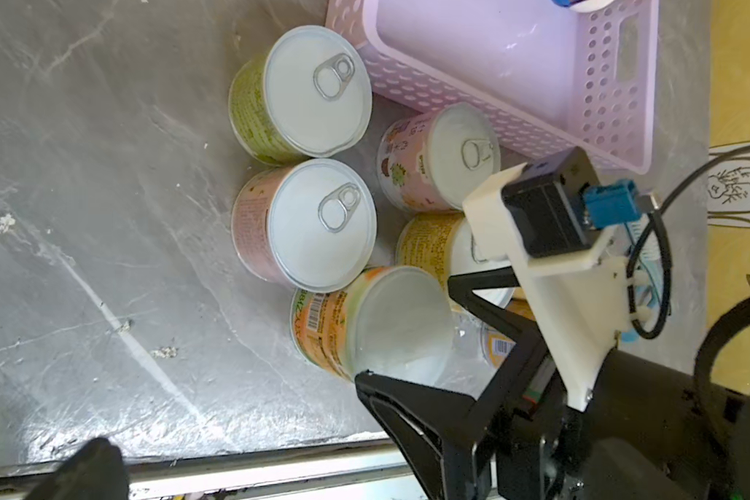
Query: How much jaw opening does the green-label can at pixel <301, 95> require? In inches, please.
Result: Around 3.6 in across.
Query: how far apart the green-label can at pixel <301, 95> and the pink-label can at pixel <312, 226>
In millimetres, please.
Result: About 73 mm apart.
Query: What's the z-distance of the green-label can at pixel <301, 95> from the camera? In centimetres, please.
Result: 29.2 cm from the camera.
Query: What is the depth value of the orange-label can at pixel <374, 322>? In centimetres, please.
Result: 28.4 cm or so.
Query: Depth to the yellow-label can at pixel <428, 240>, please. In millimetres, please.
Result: Its depth is about 370 mm.
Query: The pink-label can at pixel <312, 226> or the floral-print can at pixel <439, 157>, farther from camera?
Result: That's the floral-print can.
